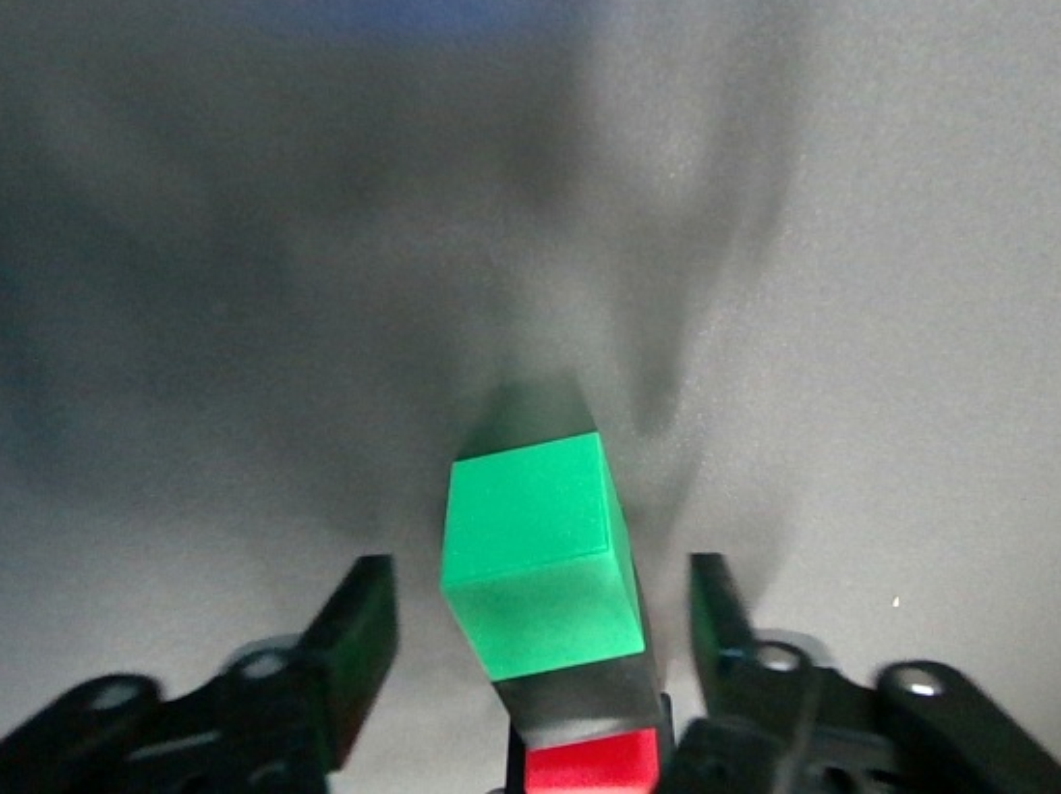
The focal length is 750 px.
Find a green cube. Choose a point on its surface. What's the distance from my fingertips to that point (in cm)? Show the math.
Where the fingertips would meet: at (542, 621), depth ≈ 16.4 cm
Green cube: at (538, 572), depth ≈ 14.4 cm
Ahead = object depth − fingertip depth = 14.4 − 16.4 = -2.0 cm
Right of the fingertips ≈ 0.0 cm
Down from the fingertips ≈ -1.7 cm
Total distance = √(ahead² + right² + down²) = √((-2.0)² + 0.0² + (-1.7)²) = 2.6 cm
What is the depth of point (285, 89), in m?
0.12
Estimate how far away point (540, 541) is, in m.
0.15
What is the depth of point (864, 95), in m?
0.13
